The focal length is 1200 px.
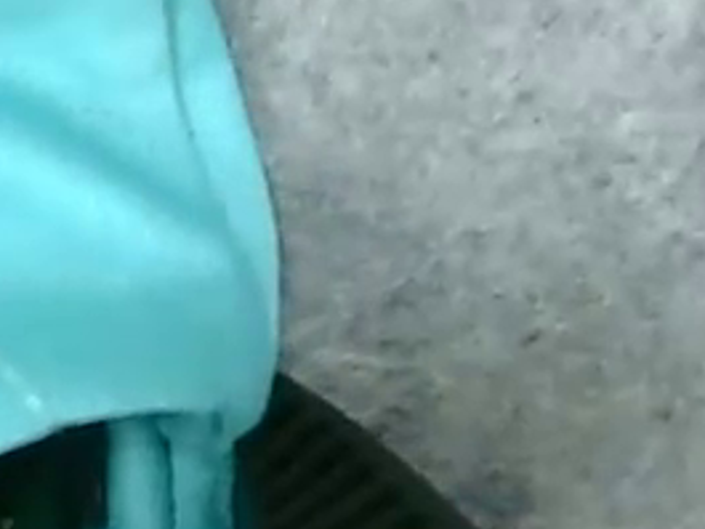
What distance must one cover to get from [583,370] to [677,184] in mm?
21

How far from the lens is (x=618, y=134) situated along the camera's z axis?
11.6cm

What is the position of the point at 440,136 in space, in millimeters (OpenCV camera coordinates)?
(8, -12, 115)

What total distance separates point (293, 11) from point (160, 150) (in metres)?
0.018

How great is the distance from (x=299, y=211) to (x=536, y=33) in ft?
0.090

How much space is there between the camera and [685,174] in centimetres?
11.8

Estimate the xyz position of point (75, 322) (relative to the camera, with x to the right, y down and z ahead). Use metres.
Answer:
(-0.025, 0.005, 0.109)

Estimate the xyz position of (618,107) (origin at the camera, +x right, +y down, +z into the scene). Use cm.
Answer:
(2.4, -1.5, 11.5)

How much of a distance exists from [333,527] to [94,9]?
0.163 feet

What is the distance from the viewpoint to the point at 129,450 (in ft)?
0.377

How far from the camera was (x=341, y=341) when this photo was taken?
12.2 cm

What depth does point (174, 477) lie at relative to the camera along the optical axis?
117 mm

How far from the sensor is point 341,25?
0.364 feet

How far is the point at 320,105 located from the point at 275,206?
0.035 feet

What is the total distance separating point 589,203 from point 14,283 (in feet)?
0.180

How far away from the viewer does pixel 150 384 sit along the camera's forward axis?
0.111m

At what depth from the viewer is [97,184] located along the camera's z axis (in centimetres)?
10.9

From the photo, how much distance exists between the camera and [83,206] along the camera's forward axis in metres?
0.109
